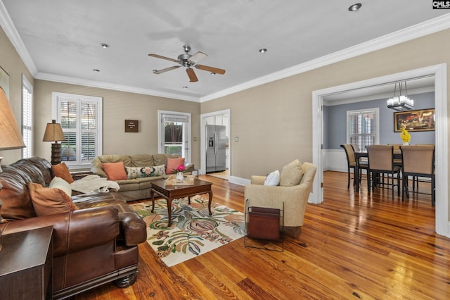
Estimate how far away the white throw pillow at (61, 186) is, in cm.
243.8
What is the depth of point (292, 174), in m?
2.500
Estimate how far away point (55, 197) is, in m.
1.474
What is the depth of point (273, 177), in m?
2.541
